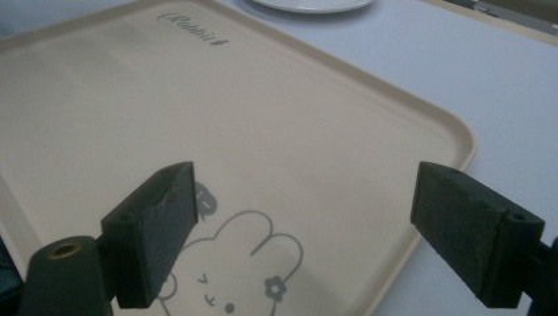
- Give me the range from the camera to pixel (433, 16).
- 35.9 cm.
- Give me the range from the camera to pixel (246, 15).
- 32.1 cm.
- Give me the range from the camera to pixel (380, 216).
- 17.3 cm.
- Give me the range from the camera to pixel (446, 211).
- 8.2 cm.
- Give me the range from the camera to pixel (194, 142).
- 20.5 cm.
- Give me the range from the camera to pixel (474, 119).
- 23.5 cm.
